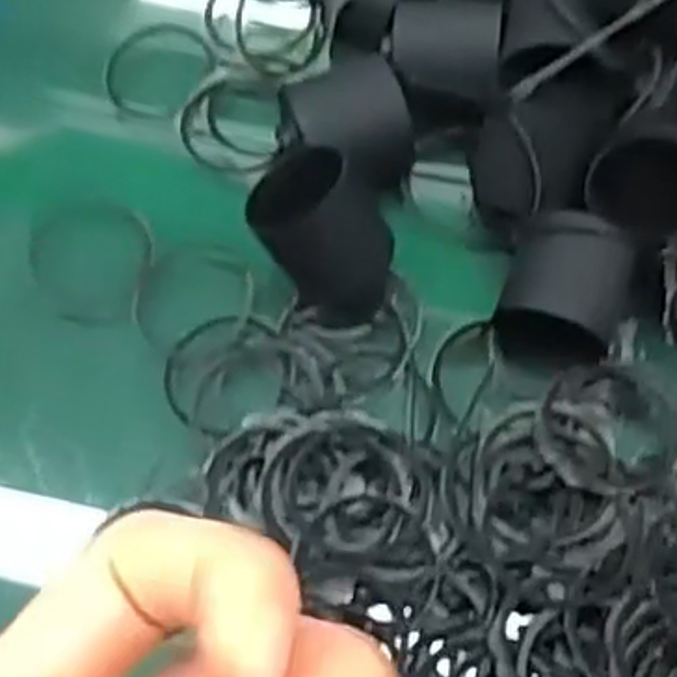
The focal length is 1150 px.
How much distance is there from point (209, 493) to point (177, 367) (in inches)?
1.47

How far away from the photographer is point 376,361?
1.007ft

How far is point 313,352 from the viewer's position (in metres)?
0.303

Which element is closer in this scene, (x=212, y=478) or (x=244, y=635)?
(x=244, y=635)

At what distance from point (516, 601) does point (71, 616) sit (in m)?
0.137

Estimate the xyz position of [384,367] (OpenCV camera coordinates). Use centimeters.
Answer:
(1.2, 0.8, 30.7)

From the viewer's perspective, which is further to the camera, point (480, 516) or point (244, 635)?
point (480, 516)

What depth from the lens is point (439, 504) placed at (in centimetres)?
28.5

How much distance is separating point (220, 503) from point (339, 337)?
2.16 inches

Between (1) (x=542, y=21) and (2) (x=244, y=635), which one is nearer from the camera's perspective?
(2) (x=244, y=635)

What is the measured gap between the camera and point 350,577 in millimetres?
280

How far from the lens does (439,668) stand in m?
0.272

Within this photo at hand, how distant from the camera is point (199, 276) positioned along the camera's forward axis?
324mm

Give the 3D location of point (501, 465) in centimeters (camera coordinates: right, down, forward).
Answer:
(4.1, 3.2, 28.8)

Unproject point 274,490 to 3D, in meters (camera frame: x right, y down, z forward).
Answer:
(-0.016, 0.037, 0.284)

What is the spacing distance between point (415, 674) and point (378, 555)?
29mm

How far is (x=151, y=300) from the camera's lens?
0.320 meters

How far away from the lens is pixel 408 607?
0.911 ft

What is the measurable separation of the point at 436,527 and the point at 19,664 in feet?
0.456

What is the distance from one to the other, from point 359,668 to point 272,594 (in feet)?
0.056

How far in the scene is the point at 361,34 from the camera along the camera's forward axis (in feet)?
1.072
